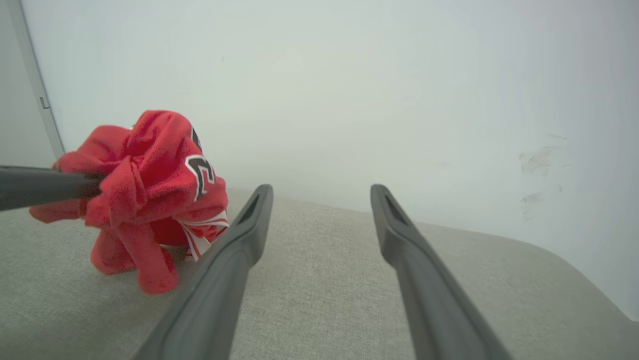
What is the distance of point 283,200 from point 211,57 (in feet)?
1.299

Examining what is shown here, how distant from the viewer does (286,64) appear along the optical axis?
54.8 centimetres

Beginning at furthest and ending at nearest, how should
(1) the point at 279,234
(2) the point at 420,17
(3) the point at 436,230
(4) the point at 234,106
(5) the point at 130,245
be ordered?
(4) the point at 234,106
(2) the point at 420,17
(3) the point at 436,230
(1) the point at 279,234
(5) the point at 130,245

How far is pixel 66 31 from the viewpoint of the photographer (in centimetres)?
61.4

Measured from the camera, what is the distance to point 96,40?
60.9 centimetres

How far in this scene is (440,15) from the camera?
1.531 ft

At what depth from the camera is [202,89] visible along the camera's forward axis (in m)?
0.604

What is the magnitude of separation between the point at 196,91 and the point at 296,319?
1.943 ft

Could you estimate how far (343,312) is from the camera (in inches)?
9.63

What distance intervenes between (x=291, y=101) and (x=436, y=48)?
328mm

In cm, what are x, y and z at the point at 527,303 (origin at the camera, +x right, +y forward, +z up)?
(25.2, 28.0, -15.2)

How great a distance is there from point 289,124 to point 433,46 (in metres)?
0.350

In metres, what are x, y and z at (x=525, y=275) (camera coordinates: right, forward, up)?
(0.290, 0.329, -0.136)

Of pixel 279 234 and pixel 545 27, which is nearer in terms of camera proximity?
pixel 279 234

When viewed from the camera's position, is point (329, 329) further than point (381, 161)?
No

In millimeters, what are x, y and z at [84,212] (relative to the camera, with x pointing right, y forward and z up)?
(-167, 166, -25)

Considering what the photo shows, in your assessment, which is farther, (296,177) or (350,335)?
(296,177)

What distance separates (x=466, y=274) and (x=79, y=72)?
1036 mm

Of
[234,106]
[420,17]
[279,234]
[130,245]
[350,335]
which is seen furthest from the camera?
[234,106]

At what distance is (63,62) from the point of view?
652 millimetres

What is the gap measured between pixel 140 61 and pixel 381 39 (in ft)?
1.979

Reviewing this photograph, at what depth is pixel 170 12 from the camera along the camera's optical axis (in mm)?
552

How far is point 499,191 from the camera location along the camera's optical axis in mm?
562
